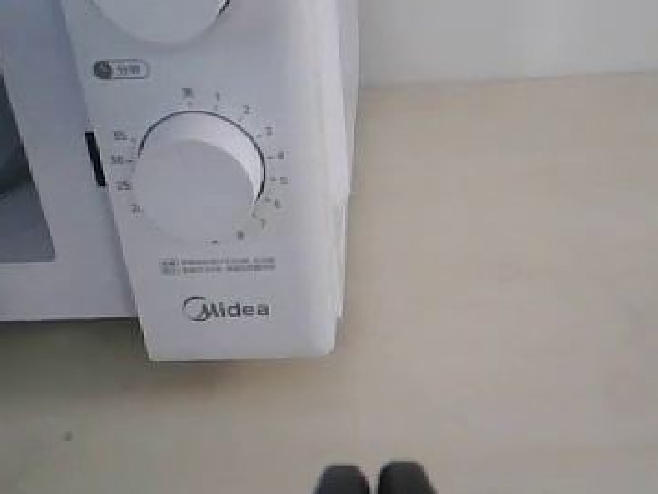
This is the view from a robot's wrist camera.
- From where the camera stands, is the Midea control panel at (205, 159) or the point at (334, 133) closer? Tell me briefly.
- The Midea control panel at (205, 159) is closer.
- Let me know the depth of the point at (356, 157). Give it in metres. Tell me briefly.
- It's roughly 0.584 metres from the lens.
- Give me the depth of the point at (596, 411). Give it in metres. Tell me briefly.
- It's about 0.372 metres away.
